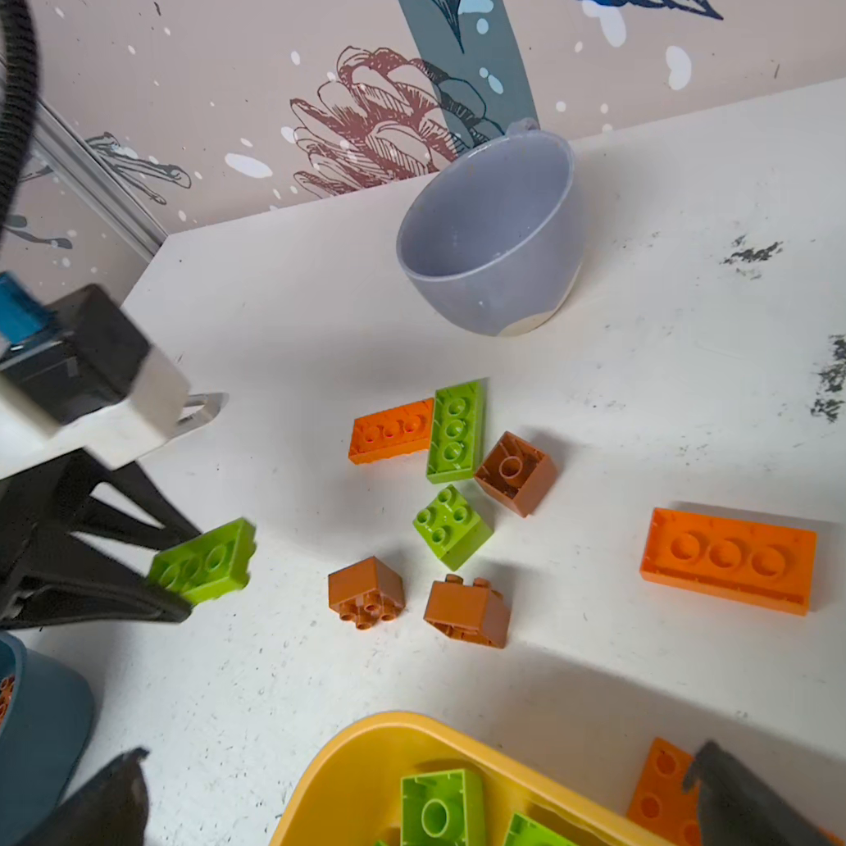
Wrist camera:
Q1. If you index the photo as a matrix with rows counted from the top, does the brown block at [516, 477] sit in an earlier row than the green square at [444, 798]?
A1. yes

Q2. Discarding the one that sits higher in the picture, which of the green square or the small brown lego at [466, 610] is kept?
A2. the green square

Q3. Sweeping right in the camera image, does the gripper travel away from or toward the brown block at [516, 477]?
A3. toward

